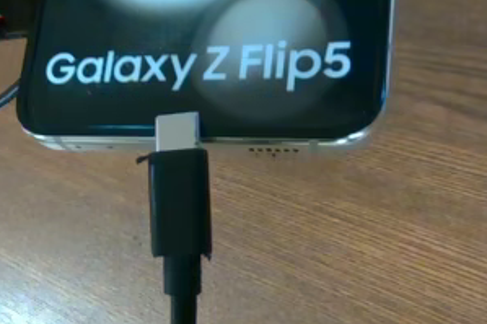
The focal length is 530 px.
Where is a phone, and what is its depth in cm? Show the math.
Position in the image: (232, 31)
Edge pixels: (28, 47), (391, 47)
Size in the image = 391 − 28 = 363 px
Physical size ≈ 7.0 cm
Distance = focal length × physical size / size in the image = 530 × 7.0 / 363 = 10.2 cm
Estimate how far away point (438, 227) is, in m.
0.259
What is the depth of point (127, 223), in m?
0.347
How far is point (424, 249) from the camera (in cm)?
25.9
